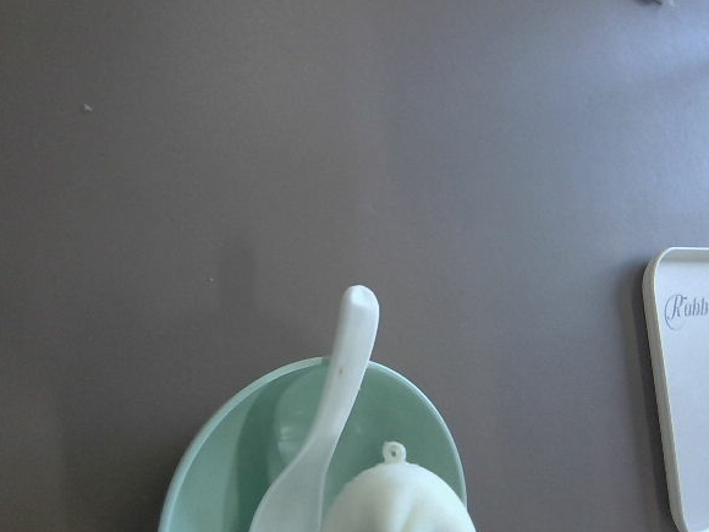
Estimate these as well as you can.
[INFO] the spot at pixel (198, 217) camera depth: 11 inches
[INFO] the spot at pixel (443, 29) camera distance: 15 inches
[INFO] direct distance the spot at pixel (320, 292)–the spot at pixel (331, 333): 1 inch
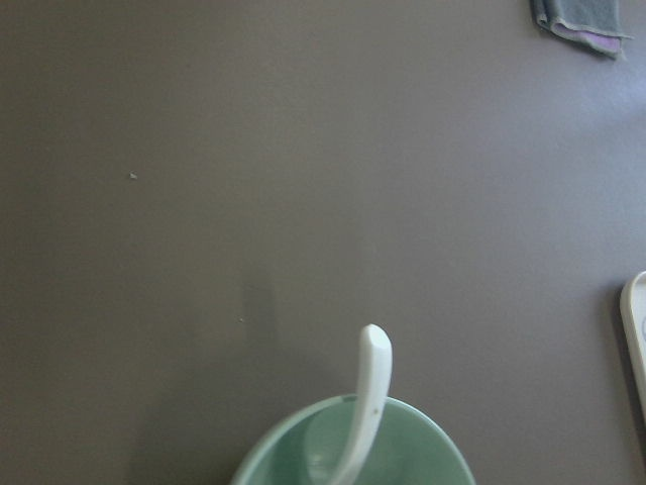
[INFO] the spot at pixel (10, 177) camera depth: 9 inches
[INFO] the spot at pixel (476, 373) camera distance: 12 inches
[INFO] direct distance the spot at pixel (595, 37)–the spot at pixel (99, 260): 20 inches
